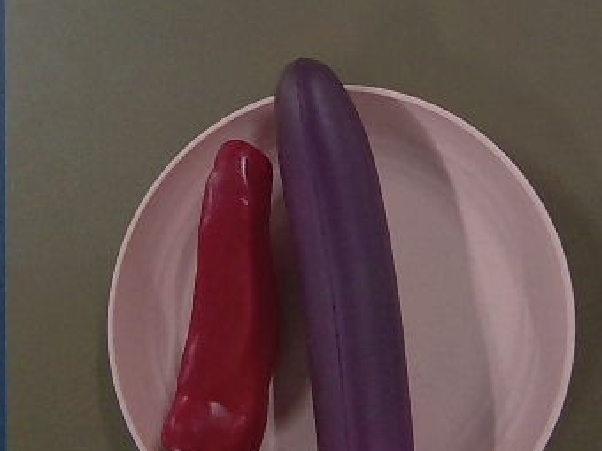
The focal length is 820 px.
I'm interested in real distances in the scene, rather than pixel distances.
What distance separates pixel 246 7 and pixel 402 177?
121 mm

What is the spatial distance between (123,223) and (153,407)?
9.3 centimetres

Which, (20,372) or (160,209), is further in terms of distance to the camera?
(20,372)

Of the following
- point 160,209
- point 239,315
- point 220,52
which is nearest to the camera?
point 239,315

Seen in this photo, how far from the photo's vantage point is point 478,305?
353mm

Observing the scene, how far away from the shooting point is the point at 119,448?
1.299 feet

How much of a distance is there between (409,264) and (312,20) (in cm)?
13.0

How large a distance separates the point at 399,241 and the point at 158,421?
134 millimetres

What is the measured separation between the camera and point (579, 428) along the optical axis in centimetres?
34.1

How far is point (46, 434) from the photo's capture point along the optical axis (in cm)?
40.7

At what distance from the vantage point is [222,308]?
34.7 centimetres

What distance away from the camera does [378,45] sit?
38.8cm

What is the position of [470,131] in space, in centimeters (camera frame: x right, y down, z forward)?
(7.1, -3.9, 34.0)

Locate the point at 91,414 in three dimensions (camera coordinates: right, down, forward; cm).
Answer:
(-10.1, 9.1, 40.2)

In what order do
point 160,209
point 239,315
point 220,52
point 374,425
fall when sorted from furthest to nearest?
point 220,52, point 160,209, point 239,315, point 374,425

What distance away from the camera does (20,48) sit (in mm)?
443

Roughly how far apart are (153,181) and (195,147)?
4.7 cm

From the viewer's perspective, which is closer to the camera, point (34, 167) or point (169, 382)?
point (169, 382)

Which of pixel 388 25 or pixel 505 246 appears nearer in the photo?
pixel 505 246

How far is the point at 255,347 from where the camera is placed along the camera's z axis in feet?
1.141

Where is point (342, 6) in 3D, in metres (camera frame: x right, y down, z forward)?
(0.020, -0.107, 0.396)

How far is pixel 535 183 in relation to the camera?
35.9 cm

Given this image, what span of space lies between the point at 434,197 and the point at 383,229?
1.72 inches
